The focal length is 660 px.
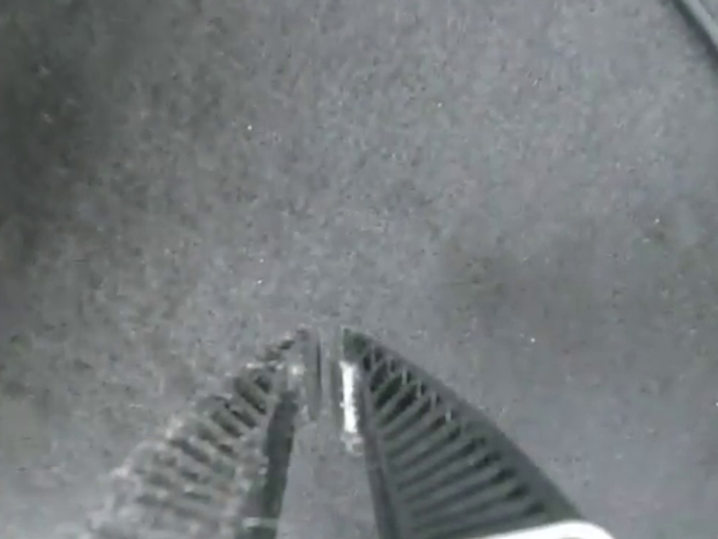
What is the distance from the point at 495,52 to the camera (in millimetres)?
152

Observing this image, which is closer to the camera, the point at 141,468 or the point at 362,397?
the point at 141,468

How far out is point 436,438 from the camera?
0.327 ft

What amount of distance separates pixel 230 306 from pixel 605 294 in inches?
3.81

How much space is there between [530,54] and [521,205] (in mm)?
36

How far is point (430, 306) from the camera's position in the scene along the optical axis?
17.0 cm

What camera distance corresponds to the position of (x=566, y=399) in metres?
0.18

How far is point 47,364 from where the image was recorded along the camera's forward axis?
0.17 m

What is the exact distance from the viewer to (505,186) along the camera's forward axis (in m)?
0.16

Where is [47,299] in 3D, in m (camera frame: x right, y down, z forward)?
(-0.079, 0.007, 0.168)

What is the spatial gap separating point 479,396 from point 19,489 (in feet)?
0.42

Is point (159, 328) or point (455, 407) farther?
point (159, 328)

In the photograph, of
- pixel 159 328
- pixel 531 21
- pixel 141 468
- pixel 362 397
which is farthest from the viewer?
pixel 159 328

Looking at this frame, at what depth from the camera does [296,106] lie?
0.15 metres

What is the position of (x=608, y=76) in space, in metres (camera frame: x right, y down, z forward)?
(0.059, -0.045, 0.153)

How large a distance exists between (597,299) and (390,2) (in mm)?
90

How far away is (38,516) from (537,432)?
0.463ft

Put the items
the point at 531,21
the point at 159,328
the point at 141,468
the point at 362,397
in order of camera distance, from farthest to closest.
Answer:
the point at 159,328
the point at 531,21
the point at 362,397
the point at 141,468

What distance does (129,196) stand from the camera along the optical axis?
16.1 cm

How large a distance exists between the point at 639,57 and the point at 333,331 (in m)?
0.10

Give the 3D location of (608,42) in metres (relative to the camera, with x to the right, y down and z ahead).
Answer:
(0.058, -0.052, 0.151)

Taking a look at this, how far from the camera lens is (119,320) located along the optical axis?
170 millimetres
